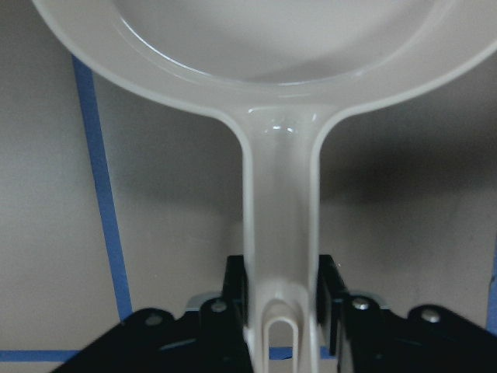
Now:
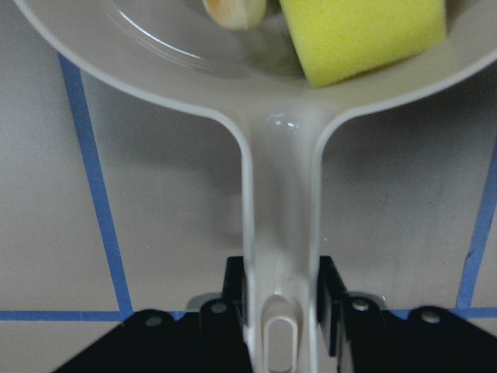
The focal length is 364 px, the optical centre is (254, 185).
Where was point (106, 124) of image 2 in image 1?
[119, 150]
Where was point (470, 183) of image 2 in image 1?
[485, 200]
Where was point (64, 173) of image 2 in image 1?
[75, 200]
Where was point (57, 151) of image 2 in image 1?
[70, 178]
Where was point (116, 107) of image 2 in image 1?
[129, 133]
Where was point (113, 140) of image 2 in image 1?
[125, 165]
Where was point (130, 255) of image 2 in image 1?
[138, 286]
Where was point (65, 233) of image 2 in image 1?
[73, 263]
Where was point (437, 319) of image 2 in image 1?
on the gripper
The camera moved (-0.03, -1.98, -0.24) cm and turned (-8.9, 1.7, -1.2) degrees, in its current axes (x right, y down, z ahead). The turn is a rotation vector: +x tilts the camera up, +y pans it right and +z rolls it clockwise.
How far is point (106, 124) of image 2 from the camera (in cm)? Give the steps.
Same point in image 1: (119, 150)
Lens distortion: small
Without the rotation = (119, 150) rotated by (8.9, -1.7, 1.2) degrees = (104, 88)
Disparity in y = 88 - 124 = -36 px
Pixels from centre = 88 - 185 = -97 px
Depth = (focal length * move down - pixels from centre * move ahead) / disparity = (364 * (-1.98) - (-97) * (-0.24)) / (-36) = (-720.72 - 23.28) / (-36) = -744 / (-36) = 20.7 cm
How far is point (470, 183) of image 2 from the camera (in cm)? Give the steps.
Same point in image 1: (485, 200)
Lens distortion: small
Without the rotation = (485, 200) rotated by (8.9, -1.7, 1.2) degrees = (471, 148)
Disparity in y = 148 - 183 = -35 px
Pixels from centre = 148 - 185 = -37 px
Depth = (focal length * move down - pixels from centre * move ahead) / disparity = (364 * (-1.98) - (-37) * (-0.24)) / (-35) = (-720.72 - 8.88) / (-35) = -729.6 / (-35) = 20.8 cm
